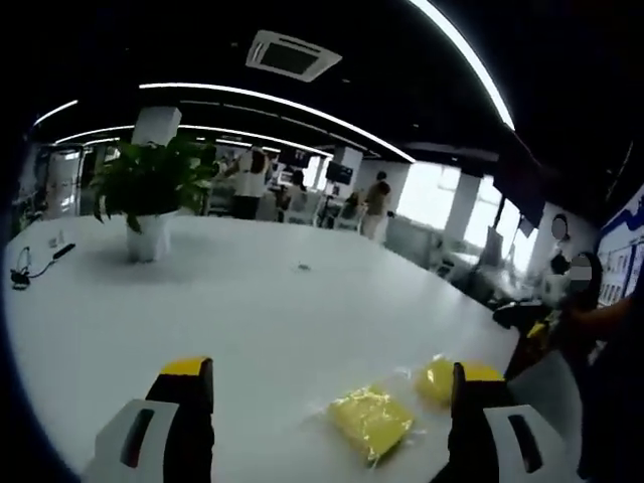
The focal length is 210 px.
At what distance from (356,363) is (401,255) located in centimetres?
141.0

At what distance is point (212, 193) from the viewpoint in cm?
258.9

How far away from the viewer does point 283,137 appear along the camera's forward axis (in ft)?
19.21

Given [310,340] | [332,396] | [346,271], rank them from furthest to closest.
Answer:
1. [346,271]
2. [310,340]
3. [332,396]

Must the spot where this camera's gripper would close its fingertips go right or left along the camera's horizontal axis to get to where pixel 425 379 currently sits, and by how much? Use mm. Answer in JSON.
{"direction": "right", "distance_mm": 145}

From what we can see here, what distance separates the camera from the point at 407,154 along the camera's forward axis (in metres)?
4.85

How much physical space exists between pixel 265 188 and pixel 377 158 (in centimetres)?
487.0

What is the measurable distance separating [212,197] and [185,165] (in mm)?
2711

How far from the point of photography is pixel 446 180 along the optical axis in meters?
4.51

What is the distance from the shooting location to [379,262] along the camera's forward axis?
0.94 m

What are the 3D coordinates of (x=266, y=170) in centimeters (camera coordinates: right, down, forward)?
(-86.1, -119.8, 247.9)

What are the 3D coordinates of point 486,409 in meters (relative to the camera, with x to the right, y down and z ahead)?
(0.276, 0.262, 0.238)

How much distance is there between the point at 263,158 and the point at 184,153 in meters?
2.31

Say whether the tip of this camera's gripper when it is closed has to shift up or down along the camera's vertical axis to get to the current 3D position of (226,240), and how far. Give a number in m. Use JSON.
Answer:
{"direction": "up", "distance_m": 0.128}

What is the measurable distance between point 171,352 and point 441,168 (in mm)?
5903

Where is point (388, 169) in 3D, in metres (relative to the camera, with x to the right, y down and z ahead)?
(1.697, -2.832, 5.857)

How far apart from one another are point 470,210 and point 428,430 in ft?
16.69

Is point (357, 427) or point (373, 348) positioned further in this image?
point (373, 348)

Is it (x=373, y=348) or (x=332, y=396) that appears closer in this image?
(x=332, y=396)

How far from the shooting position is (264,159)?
2366 millimetres

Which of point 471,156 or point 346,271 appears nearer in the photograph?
point 346,271

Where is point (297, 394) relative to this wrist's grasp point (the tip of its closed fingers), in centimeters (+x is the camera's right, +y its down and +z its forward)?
(-4.4, 12.1, 11.4)

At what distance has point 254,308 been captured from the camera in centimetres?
39.1

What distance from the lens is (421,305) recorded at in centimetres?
61.0

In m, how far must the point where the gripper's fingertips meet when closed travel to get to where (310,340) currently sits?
0.24

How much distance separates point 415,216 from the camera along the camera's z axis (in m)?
5.21

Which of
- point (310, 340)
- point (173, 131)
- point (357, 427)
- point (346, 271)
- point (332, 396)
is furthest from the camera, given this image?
point (173, 131)
